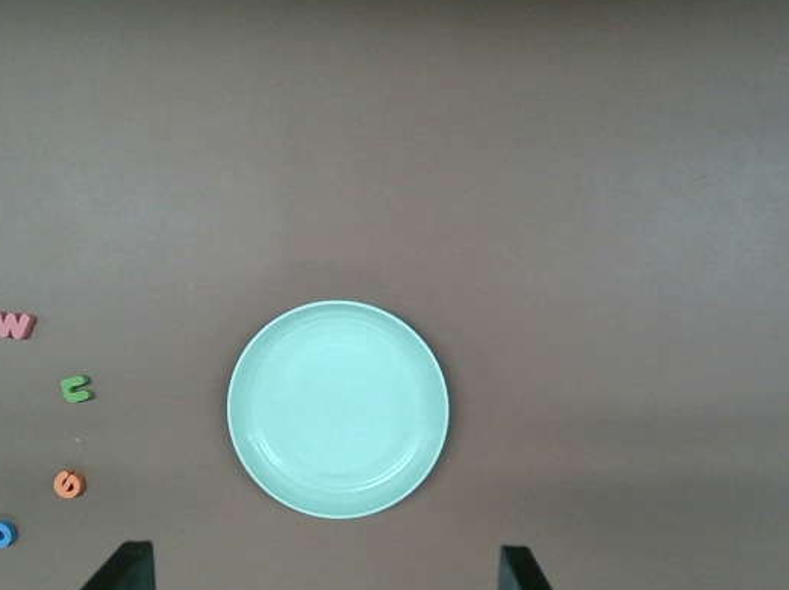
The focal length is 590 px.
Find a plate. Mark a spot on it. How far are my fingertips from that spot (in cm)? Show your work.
Where the fingertips would meet: at (331, 559), depth ≈ 16.4 cm
Plate: at (338, 389), depth ≈ 54.2 cm
Ahead = object depth - fingertip depth = 54.2 - 16.4 = 37.8 cm
Right of the fingertips ≈ -1.9 cm
Down from the fingertips ≈ -1.9 cm
Distance = √(ahead² + right² + down²) = √(37.8² + (-1.9)² + (-1.9)²) = 37.9 cm
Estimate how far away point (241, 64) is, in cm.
52.2
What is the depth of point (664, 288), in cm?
52.4
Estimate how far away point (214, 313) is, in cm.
54.5
